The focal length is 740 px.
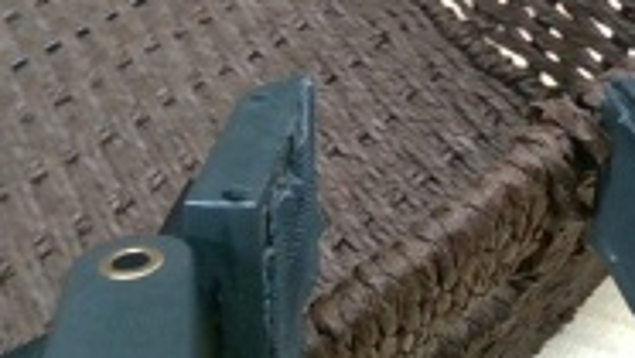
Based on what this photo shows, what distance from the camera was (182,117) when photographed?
246 mm

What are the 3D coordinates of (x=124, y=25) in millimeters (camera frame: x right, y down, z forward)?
(-68, -55, 269)

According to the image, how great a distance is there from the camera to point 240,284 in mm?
75

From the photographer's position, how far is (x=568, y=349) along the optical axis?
0.679 ft

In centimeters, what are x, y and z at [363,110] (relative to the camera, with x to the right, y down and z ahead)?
(1.5, -2.2, 24.1)

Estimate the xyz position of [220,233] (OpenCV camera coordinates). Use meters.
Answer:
(-0.009, 0.005, 0.074)

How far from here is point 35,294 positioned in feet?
0.696

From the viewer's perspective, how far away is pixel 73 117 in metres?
0.249

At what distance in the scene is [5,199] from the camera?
23.3cm

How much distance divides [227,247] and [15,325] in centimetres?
15.3

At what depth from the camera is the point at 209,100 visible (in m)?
0.249

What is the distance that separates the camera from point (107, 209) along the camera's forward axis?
226mm

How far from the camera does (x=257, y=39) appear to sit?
26.1 centimetres
